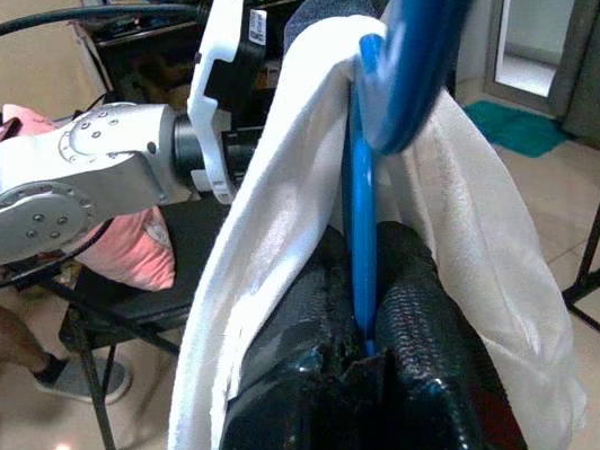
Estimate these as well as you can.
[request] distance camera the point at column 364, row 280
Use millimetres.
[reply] 70 mm
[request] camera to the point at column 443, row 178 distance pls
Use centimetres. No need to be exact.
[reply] 9 cm
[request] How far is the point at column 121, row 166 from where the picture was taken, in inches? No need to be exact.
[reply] 10 in
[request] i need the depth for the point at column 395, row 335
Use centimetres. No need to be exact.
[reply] 6 cm
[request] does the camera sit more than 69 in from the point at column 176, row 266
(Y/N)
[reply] N
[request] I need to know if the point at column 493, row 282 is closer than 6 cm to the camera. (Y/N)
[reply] N
